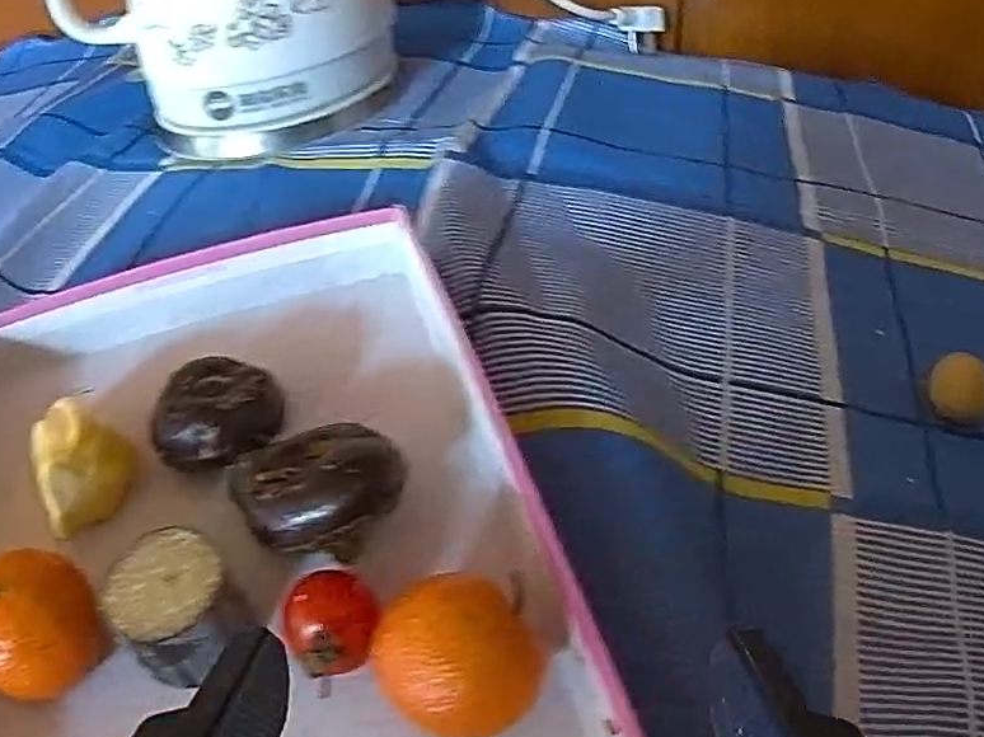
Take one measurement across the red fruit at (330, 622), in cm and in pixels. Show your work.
Real span: about 2.6 cm
Opposite edges: (300, 576), (360, 666)
Span in pixels = sqrt((360 - 300)^2 + (666 - 576)^2) = 108 px
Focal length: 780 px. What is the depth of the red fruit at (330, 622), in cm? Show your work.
Distance = focal length * real span / span in pixels = 780 * 2.6 / 108 = 18.8 cm
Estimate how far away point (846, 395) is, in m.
0.266
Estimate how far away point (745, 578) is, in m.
0.213
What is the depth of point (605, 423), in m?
0.232
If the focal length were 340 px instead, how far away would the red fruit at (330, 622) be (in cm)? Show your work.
Distance = focal length * real span / span in pixels = 340 * 2.6 / 108 = 8.2 cm
